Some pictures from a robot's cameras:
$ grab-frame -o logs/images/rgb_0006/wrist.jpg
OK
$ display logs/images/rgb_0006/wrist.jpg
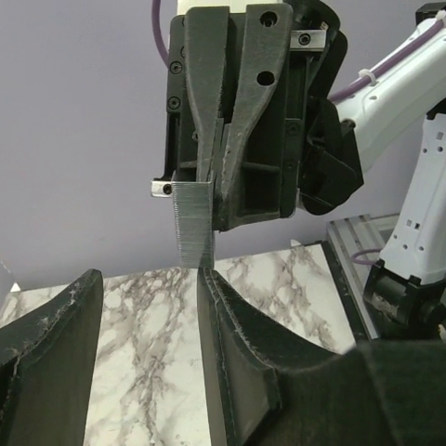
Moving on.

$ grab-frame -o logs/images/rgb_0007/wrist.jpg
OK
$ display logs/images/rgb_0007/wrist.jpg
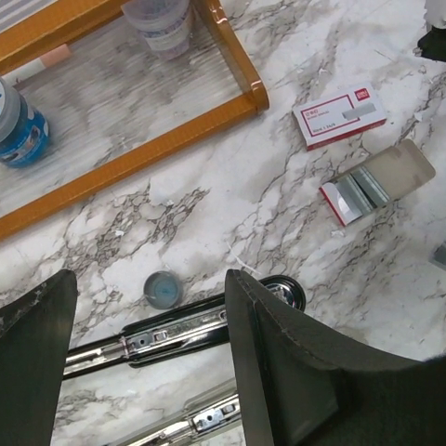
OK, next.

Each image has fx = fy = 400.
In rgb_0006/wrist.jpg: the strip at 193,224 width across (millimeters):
12
